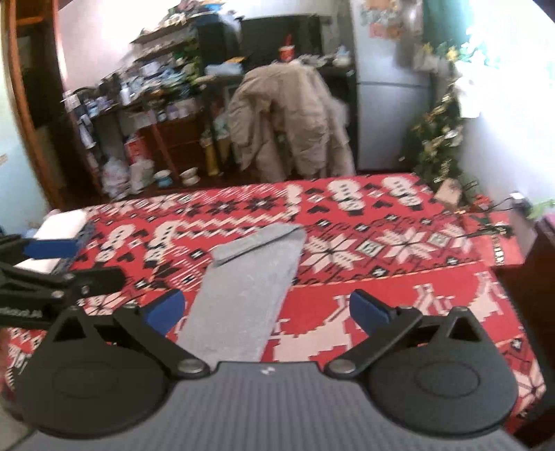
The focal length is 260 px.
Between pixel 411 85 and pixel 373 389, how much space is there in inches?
69.04

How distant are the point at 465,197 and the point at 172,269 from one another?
1.28m

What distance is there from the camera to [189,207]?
0.56 metres

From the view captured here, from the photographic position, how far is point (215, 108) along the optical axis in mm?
1716

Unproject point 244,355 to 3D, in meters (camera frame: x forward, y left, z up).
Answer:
(0.264, 0.026, -0.143)

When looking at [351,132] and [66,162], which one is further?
[66,162]

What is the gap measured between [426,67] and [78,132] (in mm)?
2518

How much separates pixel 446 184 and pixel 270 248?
1.18 m

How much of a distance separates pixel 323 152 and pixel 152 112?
1356 millimetres

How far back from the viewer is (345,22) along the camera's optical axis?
1.21m

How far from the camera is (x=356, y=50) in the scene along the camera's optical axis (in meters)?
1.17

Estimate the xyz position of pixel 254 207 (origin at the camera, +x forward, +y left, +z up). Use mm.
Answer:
(521, 25, 42)

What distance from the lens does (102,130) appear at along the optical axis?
203.2 centimetres

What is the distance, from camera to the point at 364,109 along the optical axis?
1.39 metres

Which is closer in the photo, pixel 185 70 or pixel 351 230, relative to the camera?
pixel 351 230

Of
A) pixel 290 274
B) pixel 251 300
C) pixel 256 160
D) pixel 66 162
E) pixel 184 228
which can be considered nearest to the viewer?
pixel 251 300

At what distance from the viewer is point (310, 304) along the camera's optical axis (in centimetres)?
31.3

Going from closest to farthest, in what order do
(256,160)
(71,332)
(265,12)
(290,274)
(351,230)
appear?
1. (71,332)
2. (290,274)
3. (351,230)
4. (256,160)
5. (265,12)

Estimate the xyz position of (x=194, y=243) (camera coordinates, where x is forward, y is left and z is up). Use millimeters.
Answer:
(453, 131, -26)

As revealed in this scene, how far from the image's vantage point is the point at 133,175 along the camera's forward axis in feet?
6.20

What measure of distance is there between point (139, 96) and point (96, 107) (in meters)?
0.56

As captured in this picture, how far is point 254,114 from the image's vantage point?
3.706 feet
